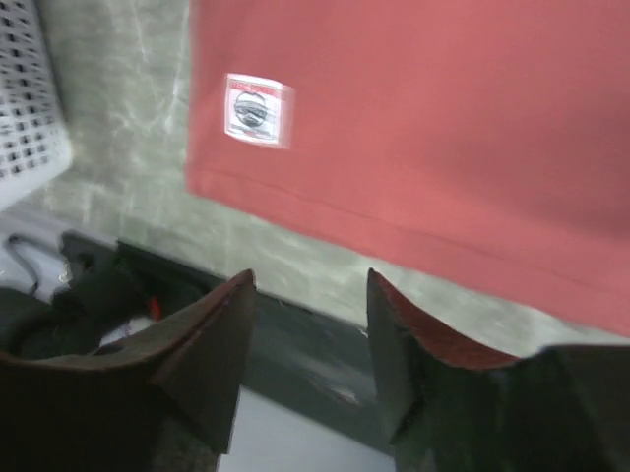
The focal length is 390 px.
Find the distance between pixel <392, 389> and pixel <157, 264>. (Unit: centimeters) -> About 32.6 cm, straight-line.
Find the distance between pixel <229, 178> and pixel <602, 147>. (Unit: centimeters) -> About 23.3 cm, straight-line.
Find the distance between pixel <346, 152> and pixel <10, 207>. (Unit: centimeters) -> About 45.0 cm, straight-line.
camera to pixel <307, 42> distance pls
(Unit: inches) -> It's 9.0 in away.
